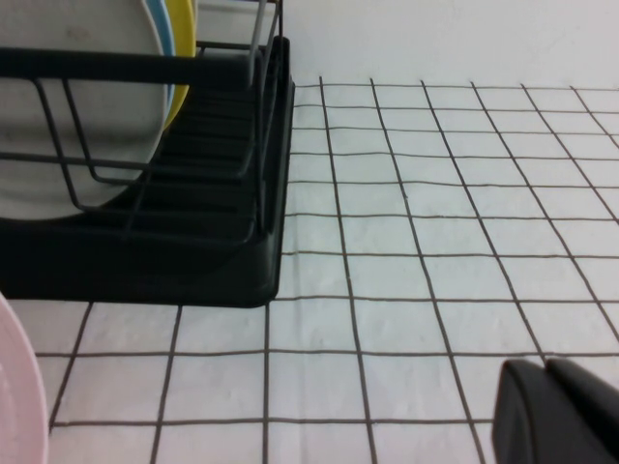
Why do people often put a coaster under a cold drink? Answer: To protect the table from moisture
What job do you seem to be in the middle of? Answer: Probably loading or unloading a dish rack
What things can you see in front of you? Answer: Black rack, plates, pinkish rounded item, tiled surface
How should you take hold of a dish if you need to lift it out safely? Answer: Grip its rim gently but firmly
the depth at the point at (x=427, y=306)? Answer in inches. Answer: 14.4in
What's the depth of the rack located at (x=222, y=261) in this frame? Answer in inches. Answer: 13.1in
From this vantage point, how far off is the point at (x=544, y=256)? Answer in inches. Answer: 16.0in
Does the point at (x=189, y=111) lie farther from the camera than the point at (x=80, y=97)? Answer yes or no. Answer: yes
